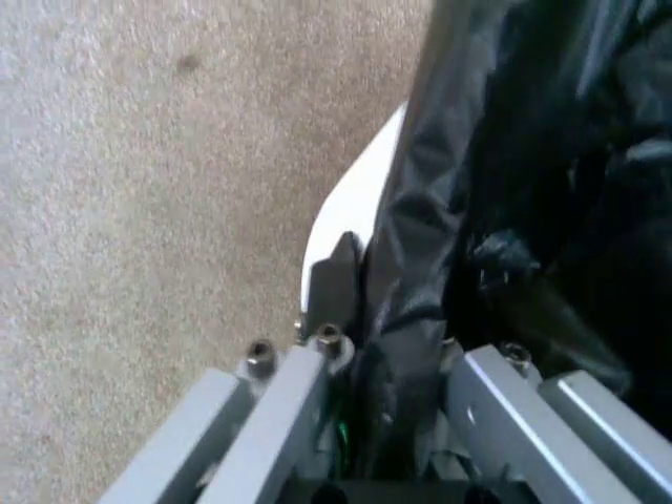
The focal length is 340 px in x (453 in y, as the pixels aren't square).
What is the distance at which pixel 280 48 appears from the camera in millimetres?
313

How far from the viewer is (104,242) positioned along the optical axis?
0.899 ft

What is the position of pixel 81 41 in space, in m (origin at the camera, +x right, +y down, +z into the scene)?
(-0.202, -0.128, 0.271)

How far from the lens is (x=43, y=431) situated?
26.3cm

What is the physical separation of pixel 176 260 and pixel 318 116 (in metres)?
0.160

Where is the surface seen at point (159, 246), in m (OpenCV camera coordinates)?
(-0.146, -0.005, 0.285)

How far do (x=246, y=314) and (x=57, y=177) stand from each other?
0.550 ft

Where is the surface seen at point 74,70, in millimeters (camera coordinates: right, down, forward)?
(-207, -109, 269)

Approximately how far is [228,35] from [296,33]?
0.202 ft

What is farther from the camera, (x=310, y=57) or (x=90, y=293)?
(x=310, y=57)

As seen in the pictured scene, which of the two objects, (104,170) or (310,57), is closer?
(104,170)

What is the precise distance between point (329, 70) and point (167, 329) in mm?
228

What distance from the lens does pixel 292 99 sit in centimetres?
31.6

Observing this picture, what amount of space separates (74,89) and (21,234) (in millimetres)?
93

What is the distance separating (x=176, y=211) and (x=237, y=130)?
7.4 cm

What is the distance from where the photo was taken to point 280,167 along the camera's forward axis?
313 millimetres

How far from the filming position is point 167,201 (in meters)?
0.287

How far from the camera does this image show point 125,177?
27.9 centimetres

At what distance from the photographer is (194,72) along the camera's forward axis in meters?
0.293

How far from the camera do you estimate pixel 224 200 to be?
0.983 feet

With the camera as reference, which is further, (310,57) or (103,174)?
(310,57)
